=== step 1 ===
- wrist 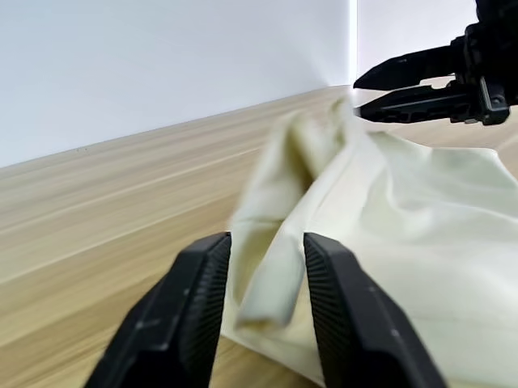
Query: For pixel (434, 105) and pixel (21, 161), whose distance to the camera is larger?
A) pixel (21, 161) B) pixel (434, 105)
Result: A
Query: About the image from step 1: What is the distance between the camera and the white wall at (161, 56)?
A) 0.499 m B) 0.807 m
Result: A
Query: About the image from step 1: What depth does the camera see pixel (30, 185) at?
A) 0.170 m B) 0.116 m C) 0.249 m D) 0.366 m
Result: D
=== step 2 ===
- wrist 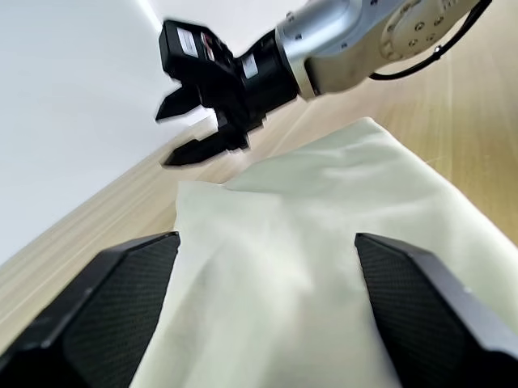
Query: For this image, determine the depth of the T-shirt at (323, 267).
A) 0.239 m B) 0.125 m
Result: B
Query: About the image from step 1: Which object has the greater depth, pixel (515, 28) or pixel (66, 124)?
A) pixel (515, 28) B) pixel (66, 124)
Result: B
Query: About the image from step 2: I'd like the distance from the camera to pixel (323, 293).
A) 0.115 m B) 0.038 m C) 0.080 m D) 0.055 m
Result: A
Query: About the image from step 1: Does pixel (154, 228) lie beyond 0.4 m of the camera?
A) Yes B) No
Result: B
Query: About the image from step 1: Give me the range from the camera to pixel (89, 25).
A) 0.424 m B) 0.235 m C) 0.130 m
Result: A
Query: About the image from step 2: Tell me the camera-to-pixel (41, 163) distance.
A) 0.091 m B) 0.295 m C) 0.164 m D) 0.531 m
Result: D
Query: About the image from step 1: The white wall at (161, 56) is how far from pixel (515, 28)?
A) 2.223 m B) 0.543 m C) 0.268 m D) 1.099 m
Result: B
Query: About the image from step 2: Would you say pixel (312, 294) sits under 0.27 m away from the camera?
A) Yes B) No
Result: A
